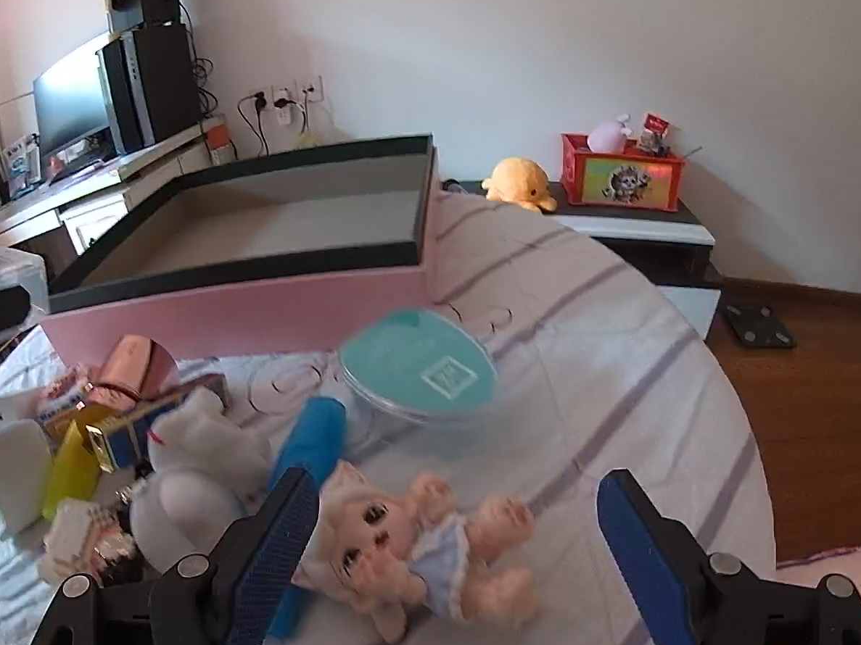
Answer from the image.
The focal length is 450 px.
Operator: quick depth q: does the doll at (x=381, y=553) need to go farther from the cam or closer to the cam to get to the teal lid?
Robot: farther
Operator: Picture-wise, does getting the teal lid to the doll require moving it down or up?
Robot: down
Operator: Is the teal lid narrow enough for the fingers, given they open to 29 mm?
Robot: no
